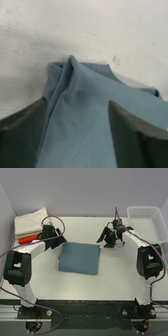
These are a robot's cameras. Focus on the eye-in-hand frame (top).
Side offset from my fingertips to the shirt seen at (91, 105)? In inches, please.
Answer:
0.8 in right
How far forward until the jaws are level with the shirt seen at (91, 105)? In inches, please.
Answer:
around 1.7 in
